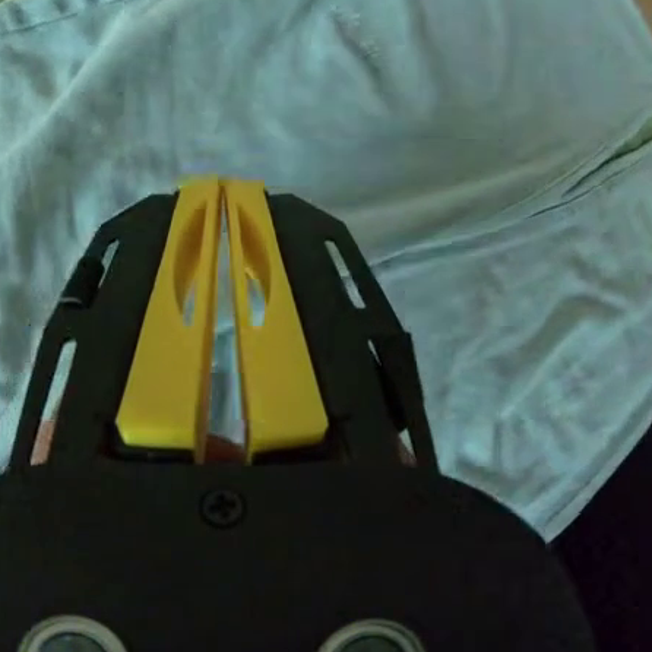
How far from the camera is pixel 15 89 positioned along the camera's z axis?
0.19 m

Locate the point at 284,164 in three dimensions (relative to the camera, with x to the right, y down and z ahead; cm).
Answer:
(-2.7, -11.0, 26.7)

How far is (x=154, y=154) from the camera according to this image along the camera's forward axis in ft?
0.77

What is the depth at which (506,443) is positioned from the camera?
348mm

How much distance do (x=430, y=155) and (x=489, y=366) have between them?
17.6 centimetres

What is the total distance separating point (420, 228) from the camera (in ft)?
0.99

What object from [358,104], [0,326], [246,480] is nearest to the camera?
[246,480]

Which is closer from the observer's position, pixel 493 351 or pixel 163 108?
pixel 163 108

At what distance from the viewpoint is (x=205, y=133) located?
24.6 cm

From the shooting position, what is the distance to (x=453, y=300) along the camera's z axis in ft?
1.05

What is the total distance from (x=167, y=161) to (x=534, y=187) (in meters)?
0.33

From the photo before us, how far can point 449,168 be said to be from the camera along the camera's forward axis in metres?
0.32

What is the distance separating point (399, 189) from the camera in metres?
0.30

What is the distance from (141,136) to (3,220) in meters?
0.11

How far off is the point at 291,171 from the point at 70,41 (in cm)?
19.6

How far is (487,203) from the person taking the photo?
32.8 centimetres

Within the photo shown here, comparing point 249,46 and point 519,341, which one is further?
point 519,341

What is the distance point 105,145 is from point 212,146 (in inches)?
2.91

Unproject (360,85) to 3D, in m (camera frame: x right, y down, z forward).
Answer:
(0.034, -0.182, 0.284)

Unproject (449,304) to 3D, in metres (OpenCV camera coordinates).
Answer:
(0.096, -0.013, 0.320)

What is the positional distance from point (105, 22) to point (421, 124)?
0.27 m

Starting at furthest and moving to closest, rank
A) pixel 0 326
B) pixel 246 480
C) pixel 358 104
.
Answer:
pixel 358 104, pixel 0 326, pixel 246 480

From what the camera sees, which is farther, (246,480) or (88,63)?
(88,63)
